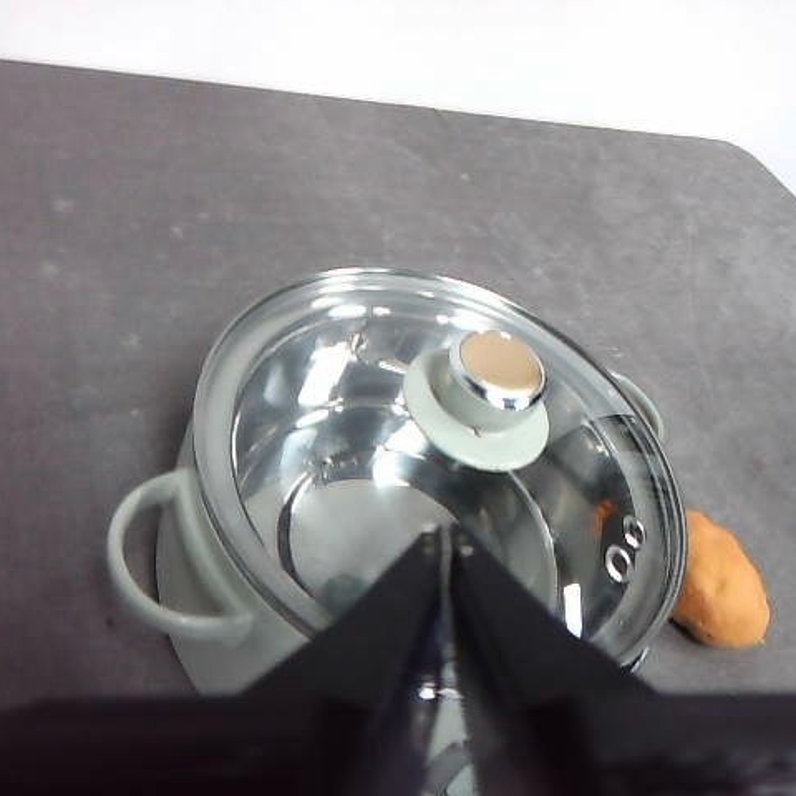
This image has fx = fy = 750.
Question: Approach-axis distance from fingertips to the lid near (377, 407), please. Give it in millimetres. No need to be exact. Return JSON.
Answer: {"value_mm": 303}

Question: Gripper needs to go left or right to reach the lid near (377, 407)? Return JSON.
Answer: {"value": "left"}

